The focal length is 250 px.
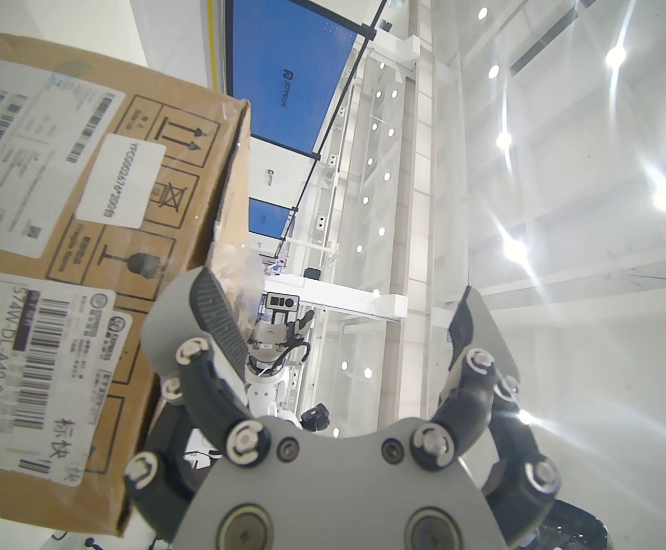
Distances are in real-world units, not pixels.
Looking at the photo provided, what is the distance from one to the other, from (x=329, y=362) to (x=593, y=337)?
5.46 metres

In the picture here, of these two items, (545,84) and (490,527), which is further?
(545,84)

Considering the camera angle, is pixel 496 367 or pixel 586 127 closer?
pixel 496 367

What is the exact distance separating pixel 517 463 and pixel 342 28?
8.268 feet

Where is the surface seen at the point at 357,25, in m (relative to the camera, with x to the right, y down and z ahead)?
(0.117, -1.817, 1.712)

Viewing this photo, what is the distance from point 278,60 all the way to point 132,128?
2.59 m

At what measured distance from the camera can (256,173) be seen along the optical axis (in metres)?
3.43

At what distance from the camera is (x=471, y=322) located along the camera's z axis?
9.9 centimetres

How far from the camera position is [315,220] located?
702.1 centimetres

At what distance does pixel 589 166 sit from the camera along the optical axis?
3.29 meters

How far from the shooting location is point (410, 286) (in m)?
5.58

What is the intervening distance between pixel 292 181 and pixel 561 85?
15.024 ft

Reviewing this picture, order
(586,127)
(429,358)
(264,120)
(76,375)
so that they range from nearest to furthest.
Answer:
(76,375), (264,120), (586,127), (429,358)

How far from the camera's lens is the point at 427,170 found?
585.7cm

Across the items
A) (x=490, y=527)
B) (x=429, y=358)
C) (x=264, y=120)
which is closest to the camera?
(x=490, y=527)

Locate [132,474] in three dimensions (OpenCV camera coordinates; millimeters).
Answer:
(-55, 52, 60)

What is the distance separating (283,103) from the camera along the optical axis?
94.30 inches

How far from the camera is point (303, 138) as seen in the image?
2757 mm

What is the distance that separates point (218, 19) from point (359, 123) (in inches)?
261.87

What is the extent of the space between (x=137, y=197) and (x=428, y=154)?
22.310ft

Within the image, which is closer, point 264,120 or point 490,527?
point 490,527

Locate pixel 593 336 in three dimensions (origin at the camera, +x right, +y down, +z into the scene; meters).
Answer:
(3.353, 0.831, 3.083)

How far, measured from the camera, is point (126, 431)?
96mm
